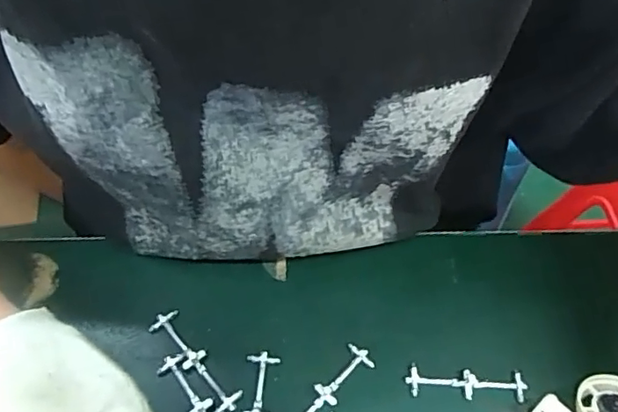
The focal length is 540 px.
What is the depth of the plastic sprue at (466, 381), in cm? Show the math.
Edge pixels: (404, 379), (528, 387)
Real size ≈ 7.4 cm
Size in pixels = √((528 - 404)² + (387 - 379)²) = 124 px
Distance from the camera = focal length · real size / size in pixels = 540 · 7.4 / 124 = 32.2 cm
